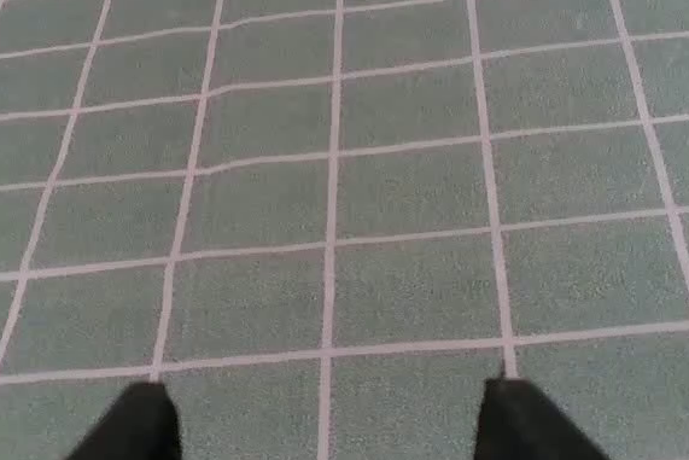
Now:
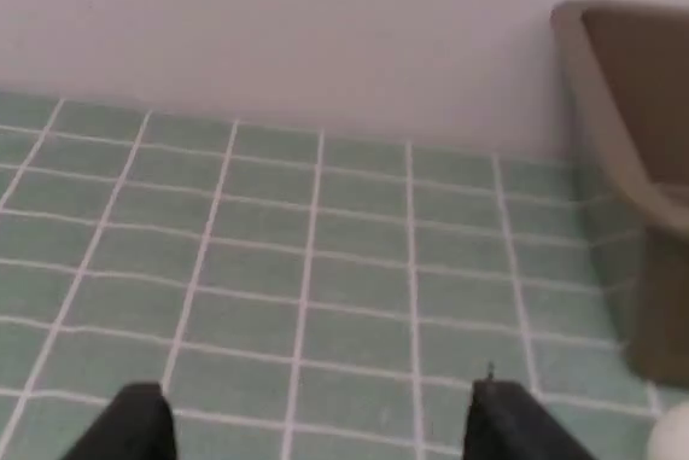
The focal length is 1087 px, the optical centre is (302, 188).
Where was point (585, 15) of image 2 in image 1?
out of view
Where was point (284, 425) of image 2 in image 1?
[471, 58]
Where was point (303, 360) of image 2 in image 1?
out of view
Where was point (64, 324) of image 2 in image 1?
[223, 20]
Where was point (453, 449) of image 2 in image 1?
[663, 35]
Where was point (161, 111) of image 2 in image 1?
out of view
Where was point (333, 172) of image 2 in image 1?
out of view
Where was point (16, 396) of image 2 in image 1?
[193, 98]
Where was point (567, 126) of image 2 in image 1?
out of view
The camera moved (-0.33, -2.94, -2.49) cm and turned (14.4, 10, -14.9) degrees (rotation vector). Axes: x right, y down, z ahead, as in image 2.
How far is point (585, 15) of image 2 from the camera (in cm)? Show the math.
Match in image 1: out of view, so can't triangulate
Depth: about 51.0 cm
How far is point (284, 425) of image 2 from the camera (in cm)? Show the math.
Match in image 1: (471, 58)
Lens distortion: small
Corrected for the turn = (471, 58) rotated by (-14.4, -10, 14.9) degrees = (273, 353)
Parallax in y = 353 - 425 = -72 px
Pixels from centre = 353 - 188 = 165 px
Depth = (focal length * move down - pixels from centre * move ahead) / parallax = (1087 * (-2.94) - 165 * (-2.49)) / (-72) = (-3195.78 - (-410.85)) / (-72) = -2784.93 / (-72) = 38.7 cm
